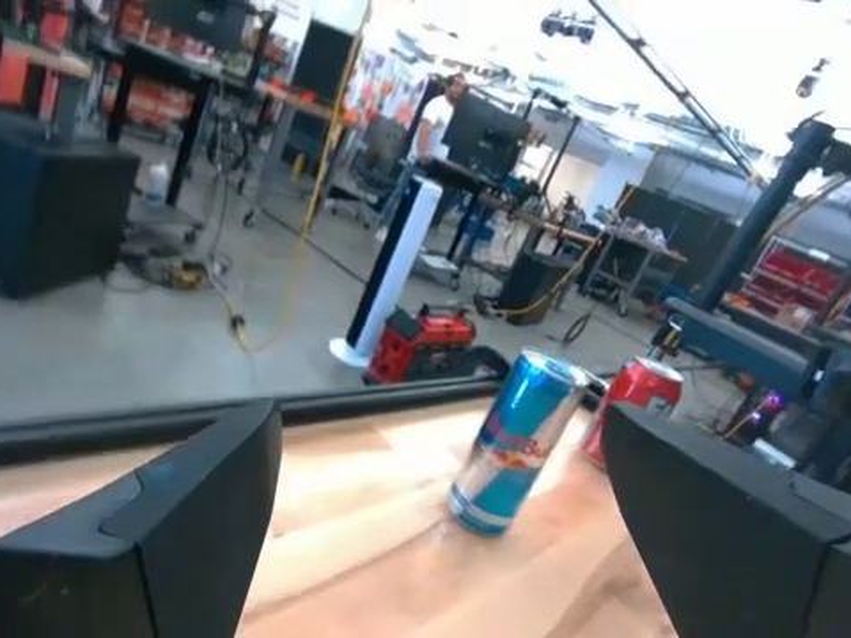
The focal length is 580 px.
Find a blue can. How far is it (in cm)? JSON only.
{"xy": [534, 408], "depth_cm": 38.6}
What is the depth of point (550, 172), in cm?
496.0
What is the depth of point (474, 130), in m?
3.603
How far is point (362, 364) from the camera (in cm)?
263.6
